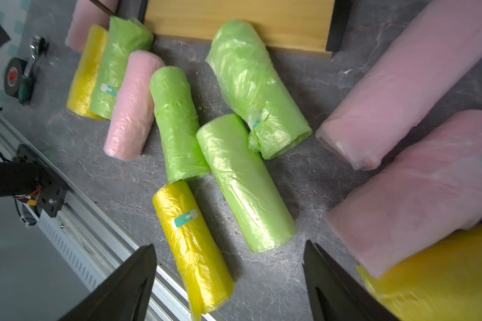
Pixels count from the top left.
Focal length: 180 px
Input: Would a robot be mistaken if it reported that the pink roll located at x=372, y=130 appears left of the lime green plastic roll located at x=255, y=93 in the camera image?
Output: yes
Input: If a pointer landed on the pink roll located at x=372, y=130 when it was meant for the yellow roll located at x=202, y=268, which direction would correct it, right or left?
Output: left
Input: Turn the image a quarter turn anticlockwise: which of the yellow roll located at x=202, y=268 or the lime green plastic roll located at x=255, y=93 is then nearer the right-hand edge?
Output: the yellow roll
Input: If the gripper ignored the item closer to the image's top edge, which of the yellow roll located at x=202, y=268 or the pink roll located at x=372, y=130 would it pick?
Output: the yellow roll
